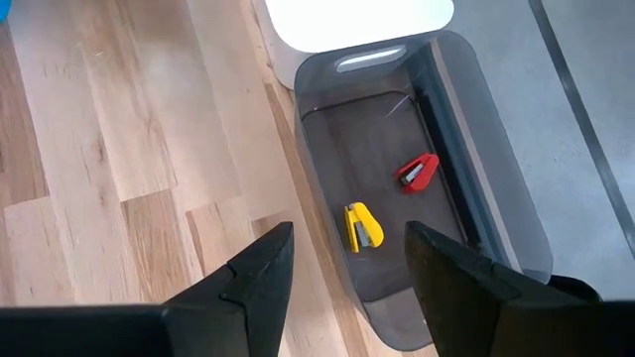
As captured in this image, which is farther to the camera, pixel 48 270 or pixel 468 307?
pixel 48 270

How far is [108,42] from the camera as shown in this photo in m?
0.263

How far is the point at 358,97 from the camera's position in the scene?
0.973 feet

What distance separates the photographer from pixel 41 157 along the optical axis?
0.240m

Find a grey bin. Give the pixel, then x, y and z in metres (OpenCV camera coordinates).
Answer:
(496, 199), at (0.143, 0.017, 0.264)

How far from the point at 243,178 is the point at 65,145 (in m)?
0.136

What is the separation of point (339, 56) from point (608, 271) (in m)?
1.721

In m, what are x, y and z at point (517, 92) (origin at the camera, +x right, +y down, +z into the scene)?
(0.854, -0.379, 1.403)

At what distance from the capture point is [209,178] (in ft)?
0.859

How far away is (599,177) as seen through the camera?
1.427 m

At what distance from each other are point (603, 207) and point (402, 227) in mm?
1618

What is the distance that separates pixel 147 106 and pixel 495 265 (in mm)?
274

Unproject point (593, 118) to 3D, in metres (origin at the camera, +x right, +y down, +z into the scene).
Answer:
(1.254, -0.280, 1.475)

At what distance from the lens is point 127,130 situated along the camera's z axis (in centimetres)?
25.5

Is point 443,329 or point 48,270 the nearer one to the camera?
point 443,329

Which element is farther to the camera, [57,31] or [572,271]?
[572,271]

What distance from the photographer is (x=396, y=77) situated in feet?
0.996

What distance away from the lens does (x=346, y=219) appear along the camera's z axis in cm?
26.5
